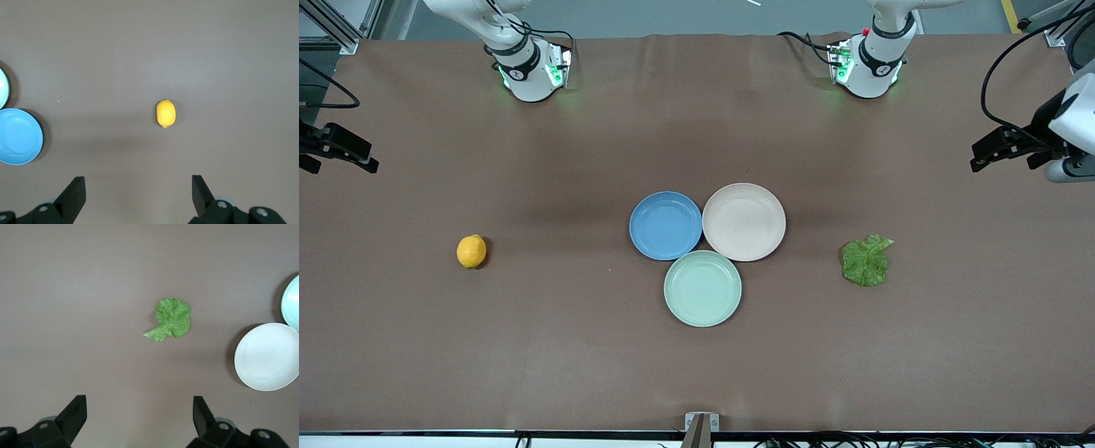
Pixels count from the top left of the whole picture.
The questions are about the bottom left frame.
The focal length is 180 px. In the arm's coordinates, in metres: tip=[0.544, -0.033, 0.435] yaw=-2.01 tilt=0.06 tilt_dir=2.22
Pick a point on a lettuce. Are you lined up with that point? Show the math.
Lettuce: pixel (171, 319)
Going straight down, the gripper lands at: (151, 338)
Gap right in the picture ≈ 0.065 m
Gap up in the picture ≈ 0.062 m
Picture right, in the arm's axes = (cos(yaw), sin(yaw)) = (cos(-2.01), sin(-2.01)) = (-0.425, -0.905)
Picture up, in the arm's axes = (-sin(yaw), cos(yaw)) = (0.905, -0.425)
Move = gap right × picture right + gap up × picture up = 0.065 × (-0.425, -0.905) + 0.062 × (0.905, -0.425) = (0.028, -0.085) m
New position = tip + move = (0.544, -0.033) + (0.028, -0.085) = (0.572, -0.118) m
Length of the move = √(0.028² + (-0.085)²) = 0.089 m
Lined up (within 0.02 m)? 0.089 ≥ 0.02, so no
